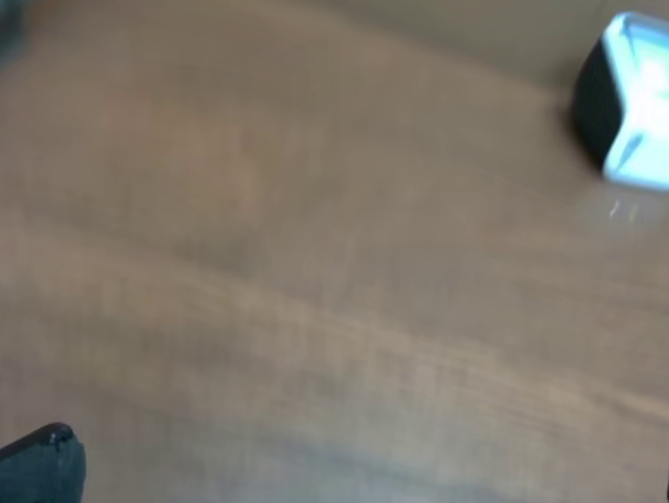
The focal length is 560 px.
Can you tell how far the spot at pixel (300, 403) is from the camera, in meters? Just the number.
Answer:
0.237
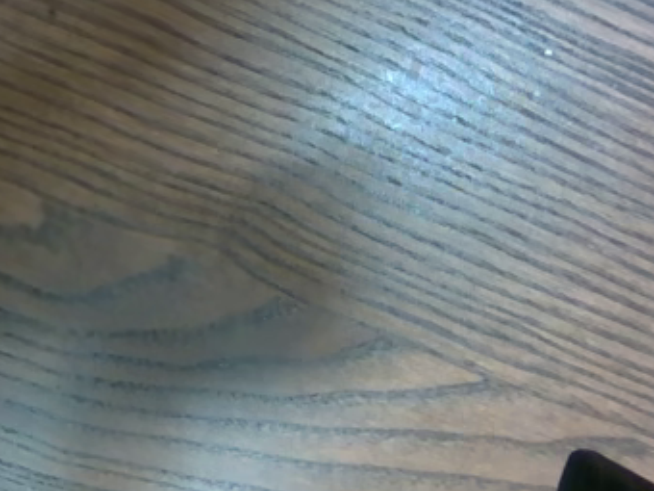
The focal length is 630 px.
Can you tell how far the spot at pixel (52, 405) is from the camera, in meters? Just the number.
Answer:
0.173
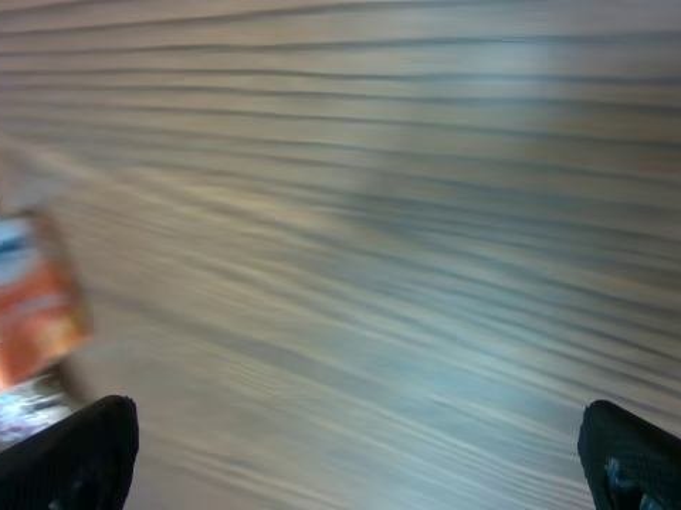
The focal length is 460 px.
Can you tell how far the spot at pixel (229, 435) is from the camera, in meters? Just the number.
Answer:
0.256
